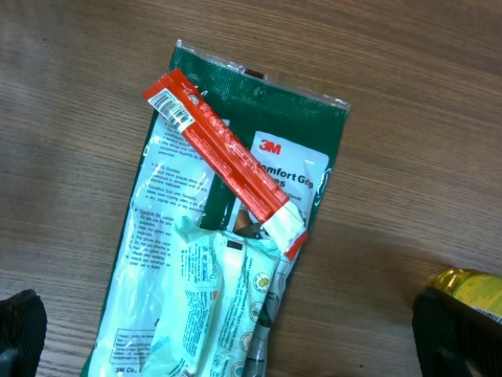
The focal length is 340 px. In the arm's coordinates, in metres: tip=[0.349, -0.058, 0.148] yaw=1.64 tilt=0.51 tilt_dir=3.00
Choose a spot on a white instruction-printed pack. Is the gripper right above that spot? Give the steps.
White instruction-printed pack: at (186, 281)
Going straight down, the gripper lands at: (213, 249)
Gap right in the picture ≈ -0.017 m
Gap up in the picture ≈ -0.020 m
Picture right, in the arm's axes = (cos(yaw), sin(yaw)) = (cos(1.64), sin(1.64)) = (-0.069, 0.998)
Picture up, in the arm's axes = (-sin(yaw), cos(yaw)) = (-0.998, -0.069)
Move = gap right * picture right + gap up * picture up = -0.017 * (-0.069, 0.998) + (-0.020) * (-0.998, -0.069) = (0.021, -0.016) m
Target = tip + move = (0.349, -0.058) + (0.021, -0.016) = (0.370, -0.074) m
Length of the move = sqrt(0.021^2 + (-0.016)^2) = 0.026 m
Lined up (within 0.02 m)? 0.026 >= 0.02, so no
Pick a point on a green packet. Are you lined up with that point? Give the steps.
Green packet: at (286, 122)
Going straight down, the gripper lands at: (213, 249)
Gap right in the picture ≈ 0.054 m
Gap up in the picture ≈ 0.091 m
Picture right, in the arm's axes = (cos(yaw), sin(yaw)) = (cos(1.64), sin(1.64)) = (-0.069, 0.998)
Picture up, in the arm's axes = (-sin(yaw), cos(yaw)) = (-0.998, -0.069)
Move = gap right * picture right + gap up * picture up = 0.054 * (-0.069, 0.998) + 0.091 * (-0.998, -0.069) = (-0.095, 0.048) m
Target = tip + move = (0.349, -0.058) + (-0.095, 0.048) = (0.254, -0.010) m
Length of the move = sqrt((-0.095)^2 + 0.048^2) = 0.106 m
Lined up (within 0.02 m)? 0.106 >= 0.02, so no
